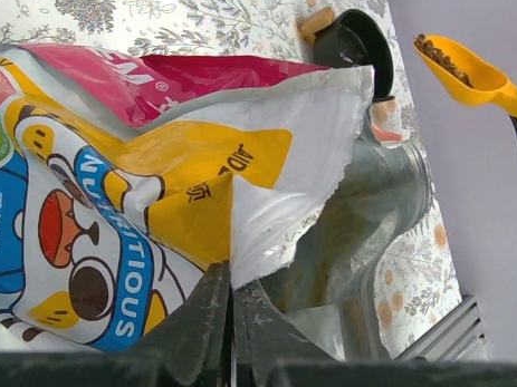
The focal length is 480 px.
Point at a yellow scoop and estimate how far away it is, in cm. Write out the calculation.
Position in the image: (496, 90)
Edge pixels: (470, 105), (496, 68)
Size in the image = sqrt((496 - 470)^2 + (105 - 68)^2) = 45 px
Real size ≈ 5.6 cm
Distance from the camera = focal length * real size / size in the image = 480 * 5.6 / 45 = 59.7 cm
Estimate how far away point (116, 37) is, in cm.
45.5
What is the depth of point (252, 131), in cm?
17.8
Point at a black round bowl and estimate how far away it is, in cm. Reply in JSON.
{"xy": [351, 44], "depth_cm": 66.3}
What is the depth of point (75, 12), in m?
0.431
